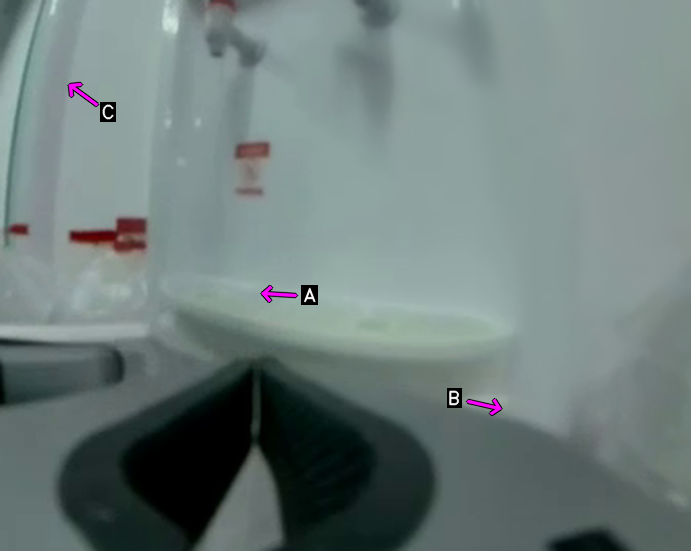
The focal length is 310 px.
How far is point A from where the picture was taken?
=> 8.5 inches
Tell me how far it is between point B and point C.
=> 31.2 inches
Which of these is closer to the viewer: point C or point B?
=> point B
